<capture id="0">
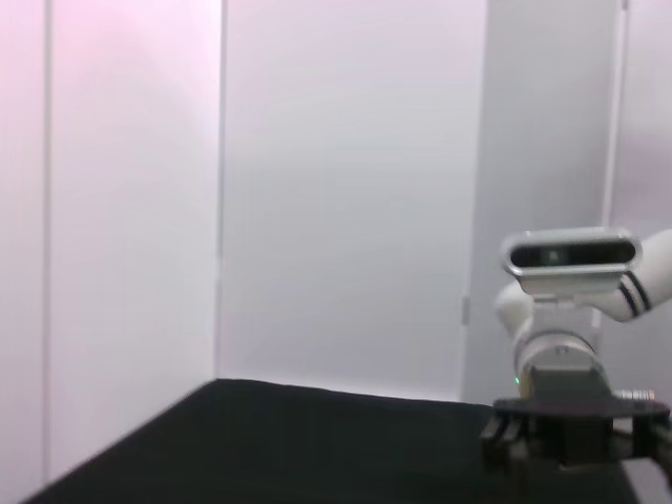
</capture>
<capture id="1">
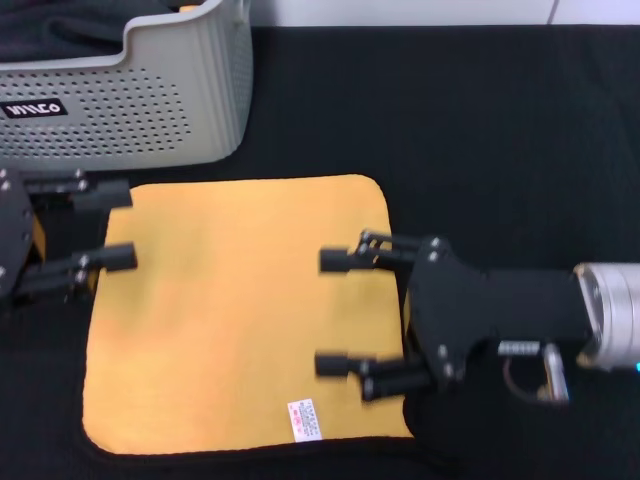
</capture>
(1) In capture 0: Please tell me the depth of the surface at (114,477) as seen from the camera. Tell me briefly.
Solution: About 68.8 cm.
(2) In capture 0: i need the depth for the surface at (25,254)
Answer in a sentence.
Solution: That's 60.5 cm.
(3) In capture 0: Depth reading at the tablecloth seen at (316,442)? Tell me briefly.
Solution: Estimated at 78.7 cm.
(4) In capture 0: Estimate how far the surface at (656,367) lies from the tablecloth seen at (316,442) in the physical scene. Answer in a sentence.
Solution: I'd say 47.6 cm.
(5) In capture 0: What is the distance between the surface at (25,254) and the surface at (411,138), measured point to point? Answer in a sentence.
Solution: I'd say 53.3 cm.
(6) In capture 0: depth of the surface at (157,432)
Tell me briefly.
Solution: Depth: 80.8 cm.
